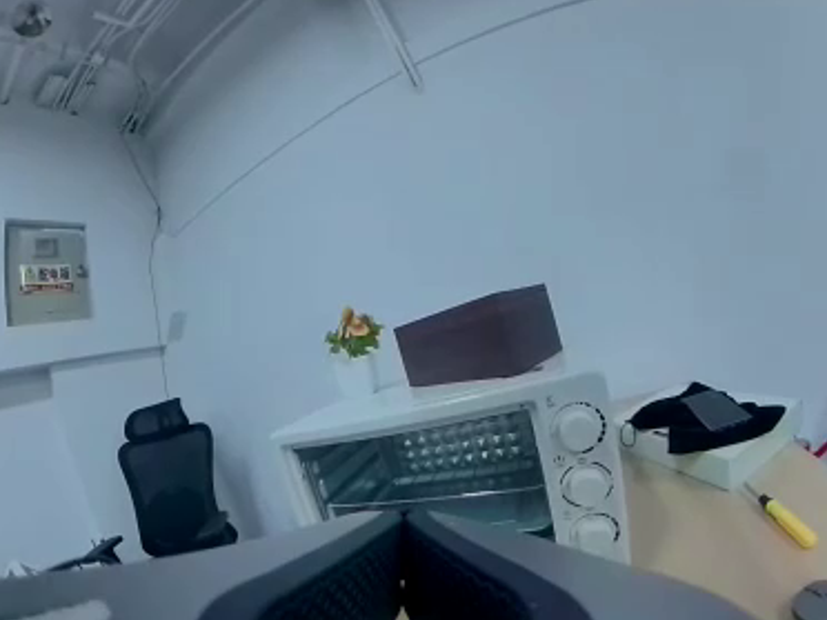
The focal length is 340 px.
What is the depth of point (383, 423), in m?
0.378
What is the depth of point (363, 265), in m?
1.257
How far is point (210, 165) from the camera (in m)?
1.520
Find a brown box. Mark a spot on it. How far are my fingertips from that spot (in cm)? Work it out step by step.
Where the fingertips would meet: pixel (391, 508), depth ≈ 10.7 cm
Brown box: pixel (494, 336), depth ≈ 37.9 cm
Forward = object depth - fingertip depth = 37.9 - 10.7 = 27.2 cm
Right of the fingertips ≈ 10.1 cm
Down from the fingertips ≈ -6.9 cm
Total distance = sqrt(forward^2 + right^2 + down^2) = sqrt(27.2^2 + 10.1^2 + (-6.9)^2) = 29.8 cm
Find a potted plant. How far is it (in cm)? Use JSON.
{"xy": [352, 345], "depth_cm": 56.5}
